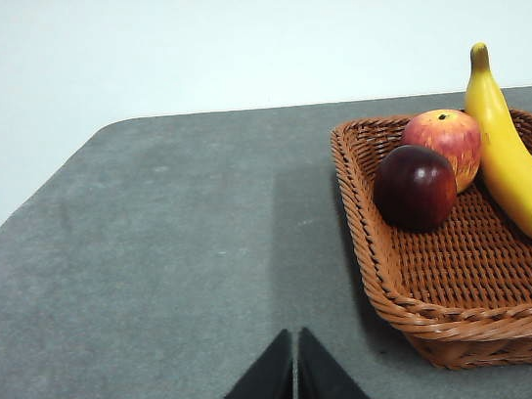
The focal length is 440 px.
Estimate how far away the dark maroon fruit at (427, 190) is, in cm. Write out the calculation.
True size ≈ 6.2 cm
Opposite edges: (374, 179), (456, 196)
Size in the image = √((456 - 374)² + (196 - 179)²) = 84 px
Distance = focal length · true size / size in the image = 440 · 6.2 / 84 = 32.5 cm
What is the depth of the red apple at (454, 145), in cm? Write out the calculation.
True size ≈ 6.8 cm
Opposite edges: (419, 114), (478, 167)
Size in the image = √((478 - 419)² + (167 - 114)²) = 79 px
Distance = focal length · true size / size in the image = 440 · 6.8 / 79 = 37.9 cm
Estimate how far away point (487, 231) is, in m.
0.351
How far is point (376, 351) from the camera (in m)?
0.269
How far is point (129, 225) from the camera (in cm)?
41.8
